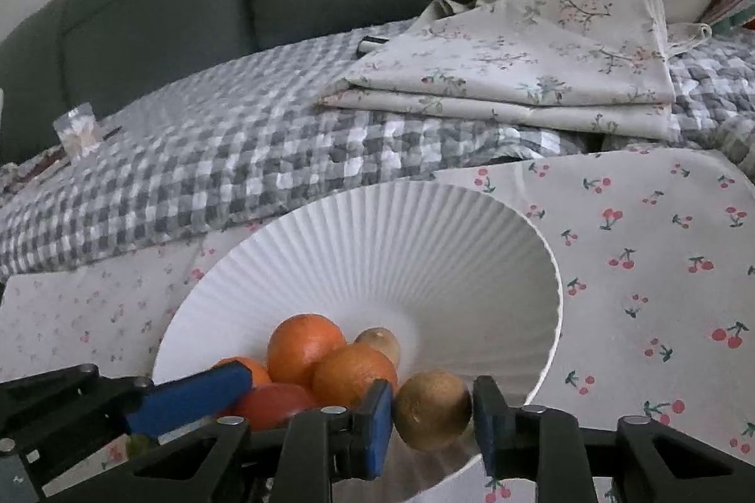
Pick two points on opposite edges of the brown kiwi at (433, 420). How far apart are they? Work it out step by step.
Real size ≈ 2.3 cm
Edges: (427, 371), (437, 449)
Size in the image = √((437 - 427)² + (449 - 371)²) = 79 px
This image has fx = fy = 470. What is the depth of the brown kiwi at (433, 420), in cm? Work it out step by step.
Depth = focal length × real size / size in the image = 470 × 2.3 / 79 = 13.7 cm
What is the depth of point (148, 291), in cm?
35.0
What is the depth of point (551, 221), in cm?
28.4
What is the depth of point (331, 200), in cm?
30.6
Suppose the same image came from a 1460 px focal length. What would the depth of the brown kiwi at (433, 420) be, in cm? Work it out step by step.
Depth = focal length × real size / size in the image = 1460 × 2.3 / 79 = 42.5 cm
